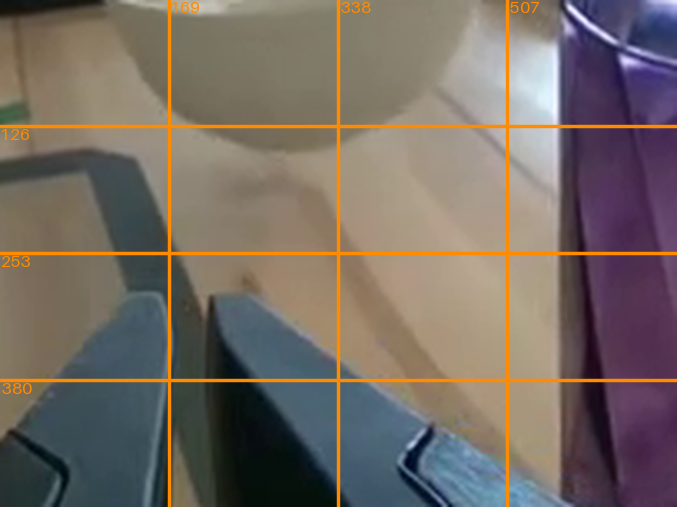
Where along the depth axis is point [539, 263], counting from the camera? Looking through the camera, point [539, 263] is about 43.5 cm away.
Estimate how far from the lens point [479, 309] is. Relative to the camera, point [479, 309] sits at a depth of 40.7 cm.
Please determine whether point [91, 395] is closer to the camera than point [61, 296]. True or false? True
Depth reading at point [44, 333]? Point [44, 333] appears at a camera distance of 38.4 cm.
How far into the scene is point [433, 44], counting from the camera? The z-distance from the camera to point [433, 44] is 39.7 cm.
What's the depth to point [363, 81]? The camera sees point [363, 81] at a depth of 38.8 cm.
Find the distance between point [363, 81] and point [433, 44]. Going straight from point [363, 81] to point [433, 44] covers 3.0 cm.
